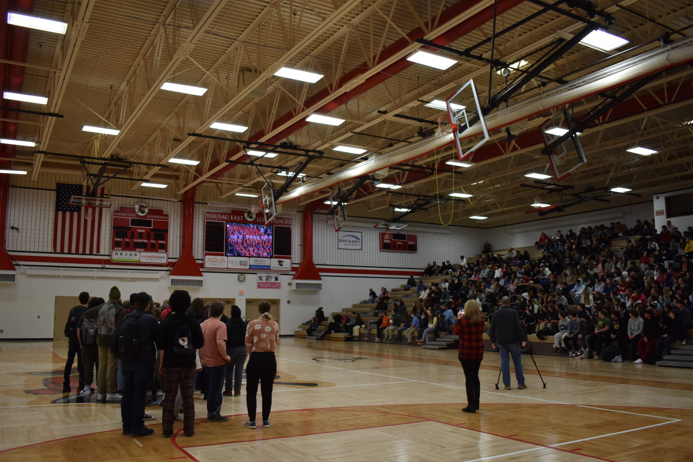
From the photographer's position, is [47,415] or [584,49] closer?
[47,415]

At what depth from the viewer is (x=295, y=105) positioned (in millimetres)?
16143

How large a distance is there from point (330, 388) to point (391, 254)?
72.9 feet

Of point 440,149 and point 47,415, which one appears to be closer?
point 47,415

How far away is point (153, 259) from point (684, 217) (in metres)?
23.5

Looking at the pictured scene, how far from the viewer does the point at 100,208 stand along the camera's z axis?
24076mm

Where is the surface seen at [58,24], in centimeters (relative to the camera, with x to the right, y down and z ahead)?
(-510, -364, 948)

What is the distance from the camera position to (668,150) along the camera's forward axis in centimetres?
1900

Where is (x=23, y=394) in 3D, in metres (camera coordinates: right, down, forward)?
(-5.20, 2.63, 8.60)

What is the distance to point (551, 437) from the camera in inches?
229

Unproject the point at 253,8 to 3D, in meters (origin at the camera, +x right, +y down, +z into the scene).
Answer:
(-1.95, -4.68, 11.29)

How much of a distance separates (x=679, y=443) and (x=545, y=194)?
22.2 m

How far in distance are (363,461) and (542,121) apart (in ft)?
46.2

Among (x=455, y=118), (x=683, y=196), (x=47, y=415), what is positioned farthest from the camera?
(x=683, y=196)

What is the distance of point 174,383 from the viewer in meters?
5.68

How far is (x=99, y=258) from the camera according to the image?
23921 mm

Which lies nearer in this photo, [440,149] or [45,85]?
[45,85]

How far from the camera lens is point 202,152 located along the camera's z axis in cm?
2193

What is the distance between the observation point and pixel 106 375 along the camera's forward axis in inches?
309

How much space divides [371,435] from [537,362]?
10114mm

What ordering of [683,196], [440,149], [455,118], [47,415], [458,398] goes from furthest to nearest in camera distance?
[683,196] > [440,149] > [455,118] > [458,398] > [47,415]

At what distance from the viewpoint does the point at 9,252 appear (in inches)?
882

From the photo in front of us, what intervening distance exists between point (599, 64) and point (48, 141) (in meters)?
18.1
